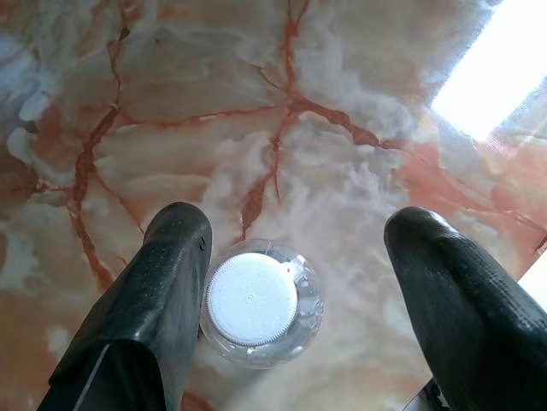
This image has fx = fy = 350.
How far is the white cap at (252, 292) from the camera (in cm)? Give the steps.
Real size ≈ 2.7 cm
Edge pixels: (252, 253), (252, 345)
Apparent size = 345 - 253 = 92 px
Distance from the camera = focal length × real size / apparent size = 350 × 2.7 / 92 = 10.3 cm
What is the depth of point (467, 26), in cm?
30.1
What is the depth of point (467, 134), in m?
0.269
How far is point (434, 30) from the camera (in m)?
0.300
